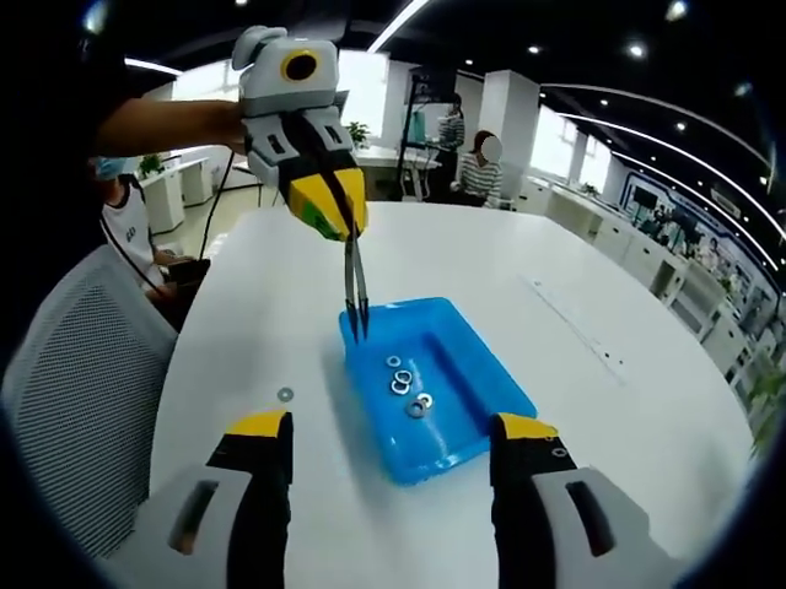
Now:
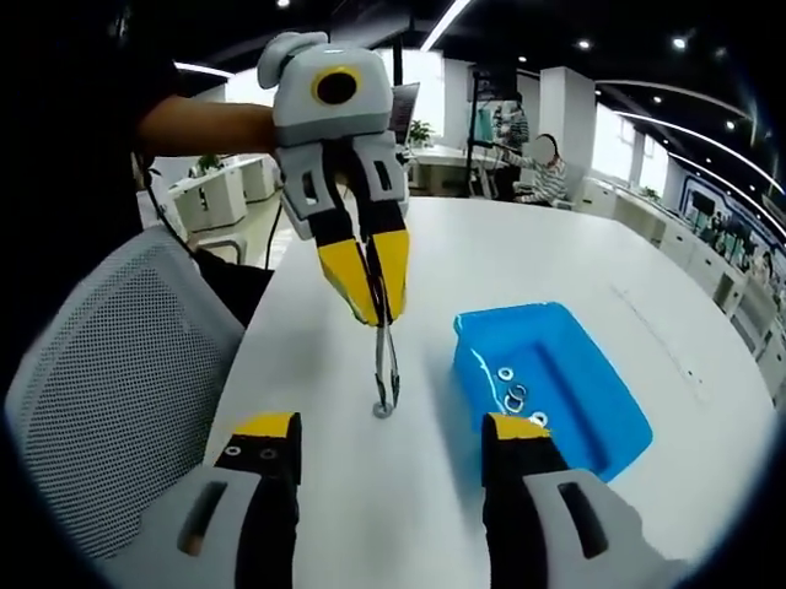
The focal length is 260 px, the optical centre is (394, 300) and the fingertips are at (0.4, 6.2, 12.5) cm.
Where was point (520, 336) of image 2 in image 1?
[406, 328]
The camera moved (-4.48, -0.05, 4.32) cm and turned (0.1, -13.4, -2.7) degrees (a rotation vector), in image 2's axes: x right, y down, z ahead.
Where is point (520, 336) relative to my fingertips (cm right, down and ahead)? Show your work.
Match in image 1: (406, 328)
Lens distortion: too large to triangulate
Estimated depth ~ 23.5 cm
Right of the camera ~ 12.4 cm
Down from the camera ~ 3.7 cm
Offset = (right, down, depth) - fingertips = (12.4, 3.7, 23.5) - (0.4, 6.2, 12.5) = (12.0, -2.5, 11.0) cm
Between the fingers? no
